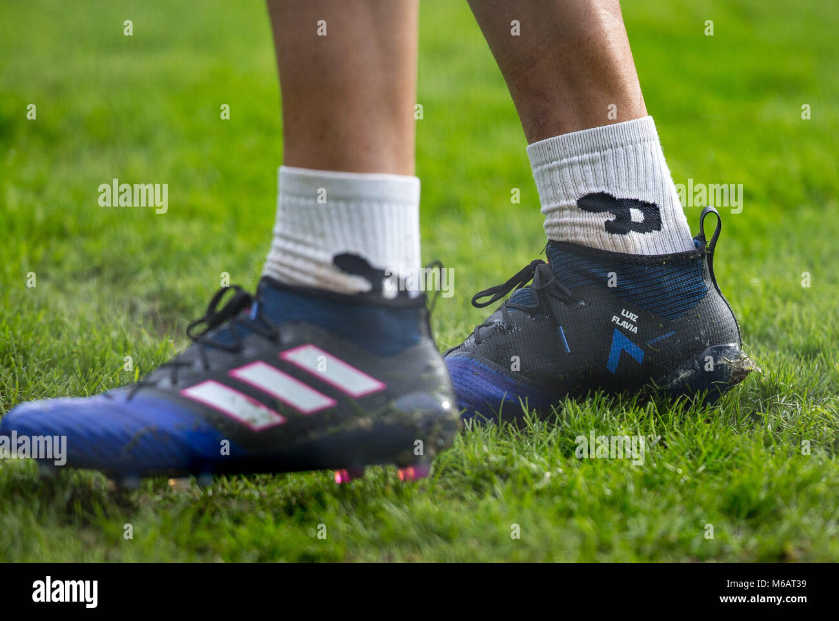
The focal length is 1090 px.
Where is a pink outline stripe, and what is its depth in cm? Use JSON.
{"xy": [279, 394], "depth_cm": 65.1}
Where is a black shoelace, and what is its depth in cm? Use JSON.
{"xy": [215, 321], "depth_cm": 68.4}
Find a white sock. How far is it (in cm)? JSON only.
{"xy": [609, 182], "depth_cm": 75.4}
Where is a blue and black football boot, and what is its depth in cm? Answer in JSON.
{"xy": [601, 330], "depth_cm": 75.4}
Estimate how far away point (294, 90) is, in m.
0.638
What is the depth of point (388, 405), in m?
0.651
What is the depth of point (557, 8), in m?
0.733
